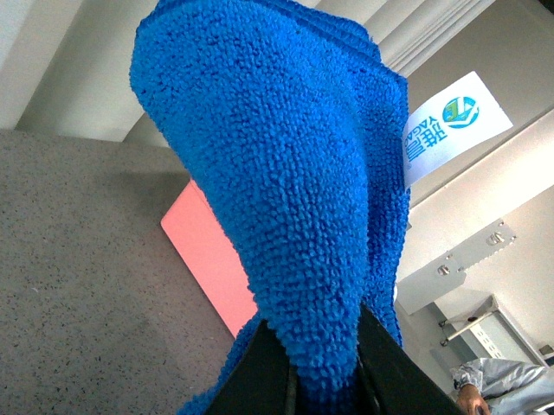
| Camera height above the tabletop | 309 mm |
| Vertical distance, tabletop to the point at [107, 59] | 122 mm |
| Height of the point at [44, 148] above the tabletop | 0 mm |
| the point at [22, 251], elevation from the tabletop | 0 mm |
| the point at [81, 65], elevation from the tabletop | 98 mm |
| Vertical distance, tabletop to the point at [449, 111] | 331 mm |
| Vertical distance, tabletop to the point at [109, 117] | 42 mm |
